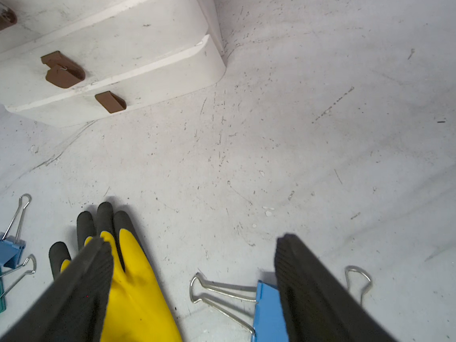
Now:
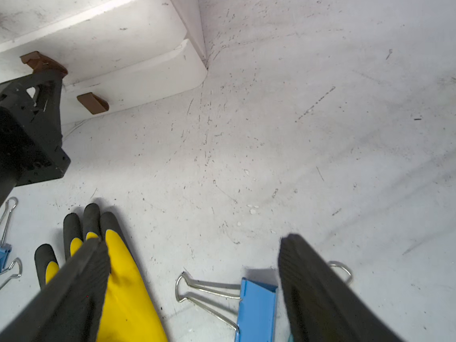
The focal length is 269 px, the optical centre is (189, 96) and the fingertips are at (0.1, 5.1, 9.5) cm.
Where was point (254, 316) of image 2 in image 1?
[270, 319]
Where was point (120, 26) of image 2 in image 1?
[143, 23]
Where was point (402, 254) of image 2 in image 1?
[424, 260]
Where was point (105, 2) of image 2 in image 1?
out of view
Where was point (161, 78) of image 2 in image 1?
[180, 75]
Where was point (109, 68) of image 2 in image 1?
[129, 66]
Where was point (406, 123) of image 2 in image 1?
[429, 126]
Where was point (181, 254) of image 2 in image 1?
[195, 254]
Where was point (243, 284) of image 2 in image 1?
[259, 287]
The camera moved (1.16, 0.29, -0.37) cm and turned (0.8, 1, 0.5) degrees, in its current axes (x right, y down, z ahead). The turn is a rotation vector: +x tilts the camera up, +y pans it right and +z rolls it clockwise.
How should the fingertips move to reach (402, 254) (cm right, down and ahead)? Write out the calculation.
Same point in image 1: (424, 260)
Lens distortion: small
Corrected for the turn = (424, 260) rotated by (-0.8, -1, -0.5) degrees = (419, 261)
Shift in x = 419 − 402 = 17 px
Pixels from centre = 419 − 189 = 230 px
Depth = (focal length × move right − pixels from centre × move ahead) ÷ shift = (269 × 1.16 − 230 × (-0.37)) ÷ 17 = (312.04 − (-85.1)) ÷ 17 = 397.14 ÷ 17 = 23.4 cm
Right of the camera ≈ 18.6 cm
Down from the camera ≈ 12.9 cm
From the fingertips = (right, down, depth) − fingertips = (18.6, 12.9, 23.4) − (0.1, 5.1, 9.5) = (18.5, 7.8, 13.9) cm
Would closing now pinch that exact spot? no
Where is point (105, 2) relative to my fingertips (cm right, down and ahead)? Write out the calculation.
Same point in image 1: out of view, so can't triangulate
Estimated depth ≈ 21.3 cm
Right of the camera ≈ -6.7 cm
Down from the camera ≈ -6.9 cm
From the fingertips = (right, down, depth) − fingertips = (-6.7, -6.9, 21.3) − (0.1, 5.1, 9.5) = (-6.8, -12.0, 11.8) cm
Would closing now pinch that exact spot? no
